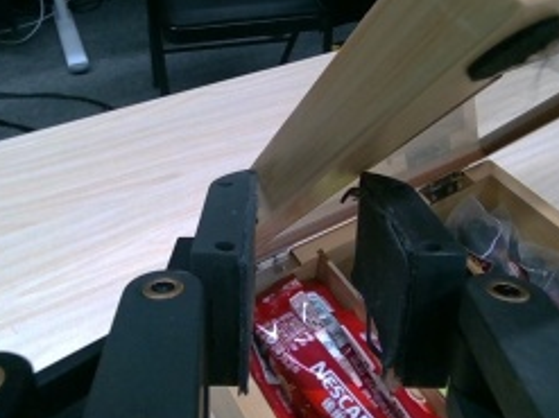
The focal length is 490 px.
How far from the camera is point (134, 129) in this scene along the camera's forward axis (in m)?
0.459

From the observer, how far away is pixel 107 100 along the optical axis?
1548mm

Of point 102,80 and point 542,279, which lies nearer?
point 542,279

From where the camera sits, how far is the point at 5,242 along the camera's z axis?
0.359 metres

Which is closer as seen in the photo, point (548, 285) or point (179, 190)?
point (548, 285)

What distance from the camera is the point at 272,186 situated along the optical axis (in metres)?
0.142

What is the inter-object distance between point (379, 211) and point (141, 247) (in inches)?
11.74

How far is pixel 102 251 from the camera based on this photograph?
1.176 feet

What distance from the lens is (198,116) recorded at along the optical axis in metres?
0.477

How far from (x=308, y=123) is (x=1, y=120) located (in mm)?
1607

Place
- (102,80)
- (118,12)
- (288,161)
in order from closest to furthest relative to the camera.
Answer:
(288,161), (102,80), (118,12)

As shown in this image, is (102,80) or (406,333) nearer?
(406,333)

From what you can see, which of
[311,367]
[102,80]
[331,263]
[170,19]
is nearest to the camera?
[311,367]

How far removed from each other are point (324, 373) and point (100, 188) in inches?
10.38

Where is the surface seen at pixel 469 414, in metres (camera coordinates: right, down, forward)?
(0.028, 0.030, 0.073)

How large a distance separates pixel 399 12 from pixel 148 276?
52 mm

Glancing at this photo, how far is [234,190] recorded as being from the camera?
9.8 centimetres

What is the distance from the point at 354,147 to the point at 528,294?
37mm

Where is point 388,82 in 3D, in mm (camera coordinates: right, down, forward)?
(16, -19, 74)

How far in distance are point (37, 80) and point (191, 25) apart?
79.8 centimetres

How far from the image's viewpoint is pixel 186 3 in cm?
111.6

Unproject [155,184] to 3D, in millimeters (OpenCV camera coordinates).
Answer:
(-105, -21, 409)

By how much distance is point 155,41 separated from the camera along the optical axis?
1144mm
